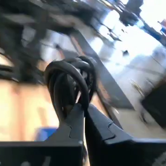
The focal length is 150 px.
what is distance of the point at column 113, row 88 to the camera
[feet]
about 8.4 ft
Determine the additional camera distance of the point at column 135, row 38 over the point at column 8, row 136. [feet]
about 13.6 ft
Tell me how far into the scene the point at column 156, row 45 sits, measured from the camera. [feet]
about 14.9 ft
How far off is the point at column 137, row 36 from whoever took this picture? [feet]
about 14.9 ft
